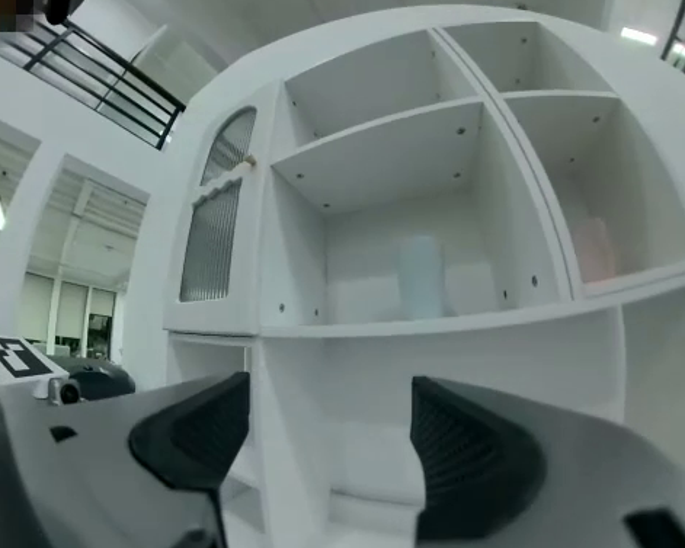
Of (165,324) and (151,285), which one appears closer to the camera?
(165,324)

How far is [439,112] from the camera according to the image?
11.25 inches

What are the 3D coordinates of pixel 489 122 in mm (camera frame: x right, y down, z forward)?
(225, -226, 262)

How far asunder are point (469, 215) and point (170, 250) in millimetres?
1275

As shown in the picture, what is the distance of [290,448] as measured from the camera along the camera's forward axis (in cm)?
31.6

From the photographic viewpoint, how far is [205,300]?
0.36m

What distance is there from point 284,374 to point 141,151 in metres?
2.27

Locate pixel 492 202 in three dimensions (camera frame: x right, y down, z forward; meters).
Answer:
(0.266, -0.125, 0.343)

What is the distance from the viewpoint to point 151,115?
1487 mm

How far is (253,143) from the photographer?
0.41m

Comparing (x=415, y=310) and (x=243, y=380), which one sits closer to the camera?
(x=243, y=380)

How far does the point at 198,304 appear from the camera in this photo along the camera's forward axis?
35.9cm

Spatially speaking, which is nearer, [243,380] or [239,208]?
[243,380]

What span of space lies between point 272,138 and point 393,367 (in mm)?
549

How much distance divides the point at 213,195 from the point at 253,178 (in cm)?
13.4

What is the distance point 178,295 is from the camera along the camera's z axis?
0.40m

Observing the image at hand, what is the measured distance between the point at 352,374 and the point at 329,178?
439mm

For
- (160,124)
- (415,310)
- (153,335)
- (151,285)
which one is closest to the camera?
(415,310)

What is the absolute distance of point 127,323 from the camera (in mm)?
1087

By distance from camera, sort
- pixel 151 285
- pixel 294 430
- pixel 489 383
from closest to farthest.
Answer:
pixel 294 430
pixel 489 383
pixel 151 285

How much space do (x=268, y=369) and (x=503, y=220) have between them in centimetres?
44.1

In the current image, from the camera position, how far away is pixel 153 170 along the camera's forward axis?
1.44 m

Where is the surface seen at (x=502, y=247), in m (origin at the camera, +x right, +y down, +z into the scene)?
(0.274, -0.044, 0.334)
